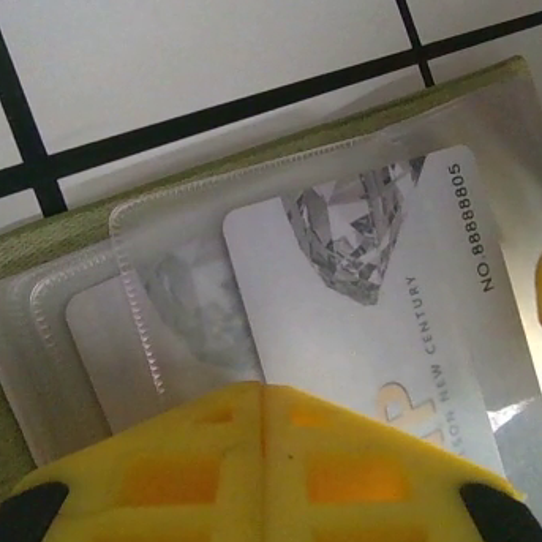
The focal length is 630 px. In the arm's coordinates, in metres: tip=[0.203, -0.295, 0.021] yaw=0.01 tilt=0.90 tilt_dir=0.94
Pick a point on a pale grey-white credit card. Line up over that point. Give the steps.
Pale grey-white credit card: at (375, 313)
Going straight down, the gripper lands at: (205, 408)
Offset right in the picture ~ 0.022 m
Offset up in the picture ~ 0.016 m
Picture right, in the arm's axes = (cos(yaw), sin(yaw)) = (cos(0.01), sin(0.01)) = (1.000, 0.010)
Picture up, in the arm's axes = (-sin(yaw), cos(yaw)) = (-0.010, 1.000)
Move = offset right * picture right + offset up * picture up = 0.022 * (1.000, 0.010) + 0.016 * (-0.010, 1.000) = (0.022, 0.016) m
New position = tip + move = (0.203, -0.295) + (0.022, 0.016) = (0.225, -0.279) m
Length of the move = sqrt(0.022**2 + 0.016**2) = 0.027 m
Lined up before the move (within 0.02 m)? 0.027 >= 0.02, so no
